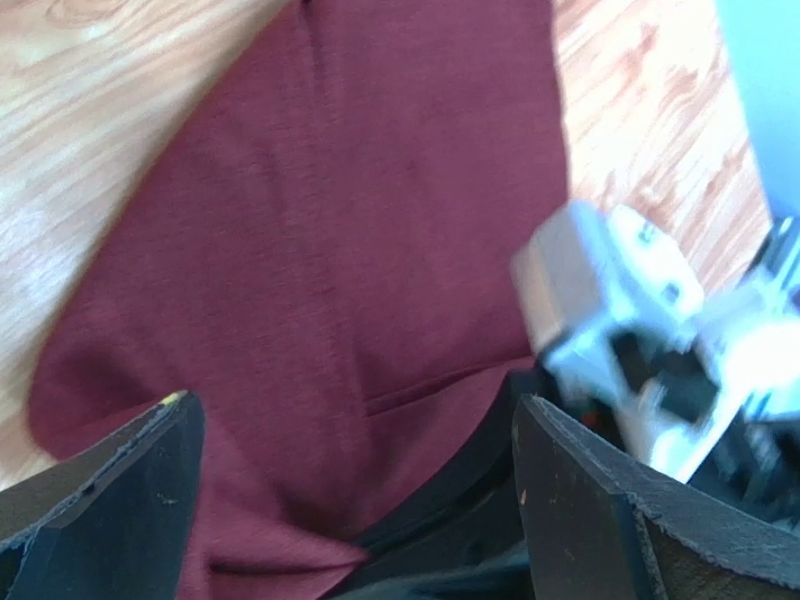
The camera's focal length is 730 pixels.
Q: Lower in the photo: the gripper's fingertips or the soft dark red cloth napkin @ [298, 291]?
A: The gripper's fingertips are lower in the photo.
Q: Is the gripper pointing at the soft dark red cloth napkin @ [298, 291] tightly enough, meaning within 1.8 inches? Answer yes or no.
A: no
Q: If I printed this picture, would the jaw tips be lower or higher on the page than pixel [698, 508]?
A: In the picture, the jaw tips appear higher than pixel [698, 508].
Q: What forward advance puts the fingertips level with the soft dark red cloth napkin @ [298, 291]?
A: That'd be 10.5 centimeters.
